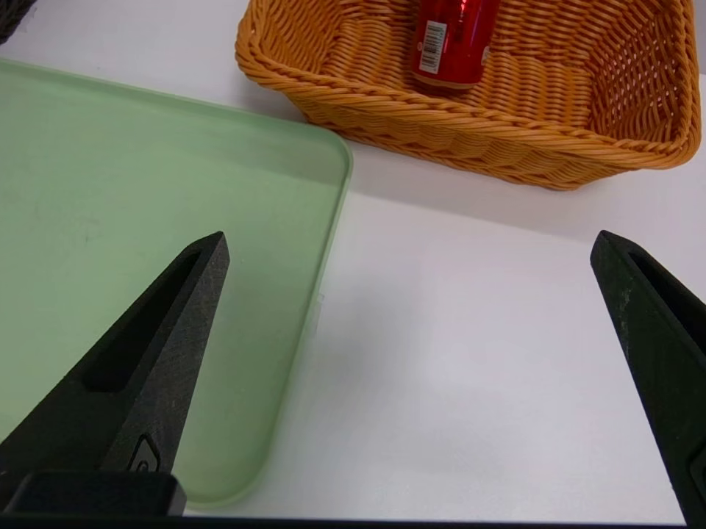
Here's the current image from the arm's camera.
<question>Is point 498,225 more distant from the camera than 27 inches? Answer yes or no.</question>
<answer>No</answer>
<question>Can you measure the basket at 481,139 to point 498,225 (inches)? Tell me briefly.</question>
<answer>It's about 2.9 inches.</answer>
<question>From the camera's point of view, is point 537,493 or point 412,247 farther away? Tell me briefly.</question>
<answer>Point 412,247 is the more distant one.</answer>
